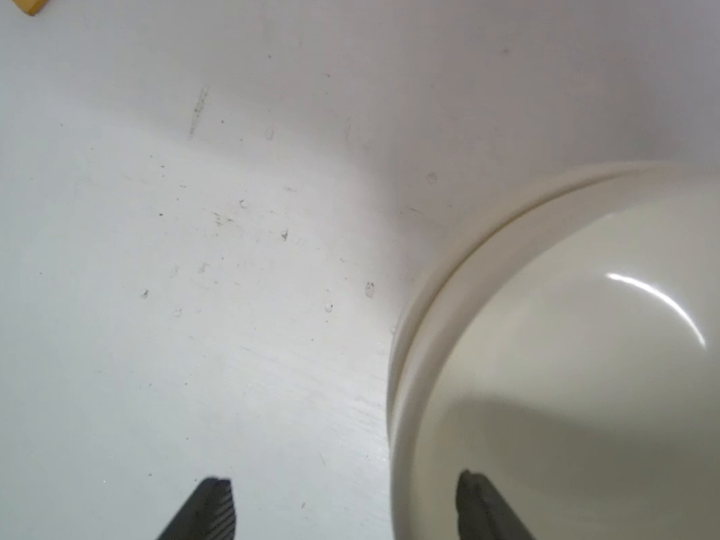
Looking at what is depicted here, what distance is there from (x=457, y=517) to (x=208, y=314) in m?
0.11

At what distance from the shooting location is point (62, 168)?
0.17 meters

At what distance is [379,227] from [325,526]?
12.0 cm

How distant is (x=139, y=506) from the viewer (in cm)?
20.1

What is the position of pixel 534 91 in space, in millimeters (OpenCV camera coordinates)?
(59, -57, 155)

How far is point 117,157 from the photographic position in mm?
166

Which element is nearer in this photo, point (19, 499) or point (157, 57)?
point (157, 57)

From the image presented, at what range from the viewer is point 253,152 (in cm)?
16.4

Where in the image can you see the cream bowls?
(691, 400)

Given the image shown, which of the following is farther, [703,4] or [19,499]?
[19,499]

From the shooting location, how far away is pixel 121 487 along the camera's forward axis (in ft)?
0.65

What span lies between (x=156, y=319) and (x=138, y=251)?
0.03m

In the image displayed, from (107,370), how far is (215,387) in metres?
0.04

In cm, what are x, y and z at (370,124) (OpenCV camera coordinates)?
(0.4, -4.8, 16.0)

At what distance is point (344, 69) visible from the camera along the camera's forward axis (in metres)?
0.16

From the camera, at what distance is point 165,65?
0.519ft

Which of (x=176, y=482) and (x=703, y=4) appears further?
(x=176, y=482)

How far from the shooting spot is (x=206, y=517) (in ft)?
0.27
